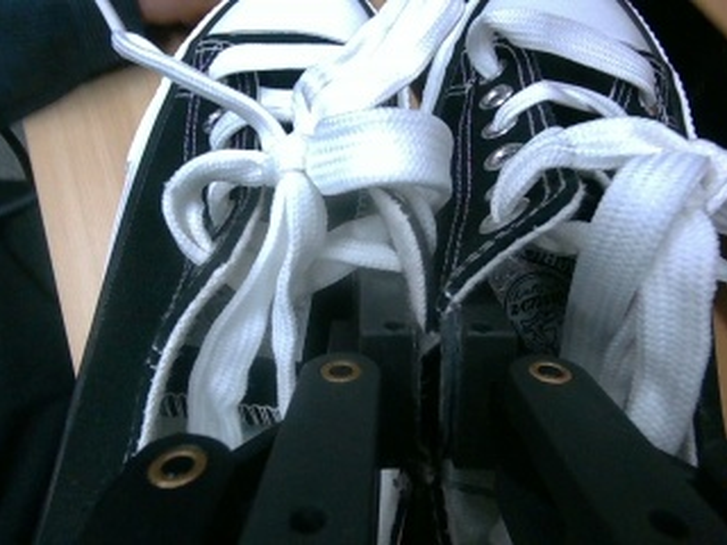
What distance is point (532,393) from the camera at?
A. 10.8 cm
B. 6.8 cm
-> B.
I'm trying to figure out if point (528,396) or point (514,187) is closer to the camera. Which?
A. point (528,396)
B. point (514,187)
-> A.
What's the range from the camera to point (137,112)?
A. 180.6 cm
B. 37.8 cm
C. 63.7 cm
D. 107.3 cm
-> B.
